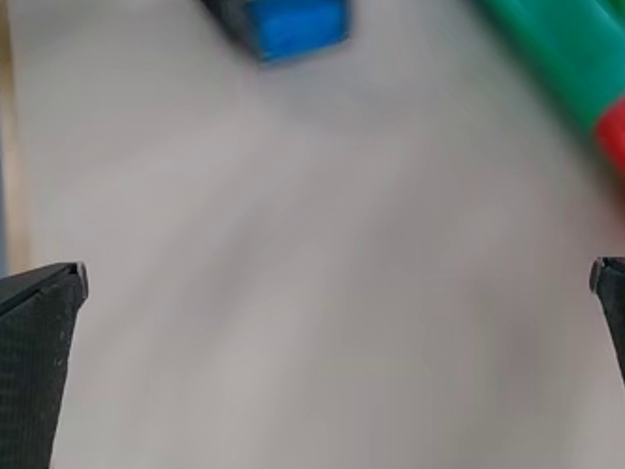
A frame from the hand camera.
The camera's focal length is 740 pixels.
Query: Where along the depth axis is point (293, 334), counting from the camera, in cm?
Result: 20 centimetres or so.
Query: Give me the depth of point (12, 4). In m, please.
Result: Around 0.29 metres.
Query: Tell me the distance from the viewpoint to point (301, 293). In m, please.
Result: The depth is 0.21 metres.
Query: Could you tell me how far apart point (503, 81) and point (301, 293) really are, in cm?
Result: 13 centimetres or so.
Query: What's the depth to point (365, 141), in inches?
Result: 10 inches.
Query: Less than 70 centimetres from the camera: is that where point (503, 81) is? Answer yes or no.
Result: yes
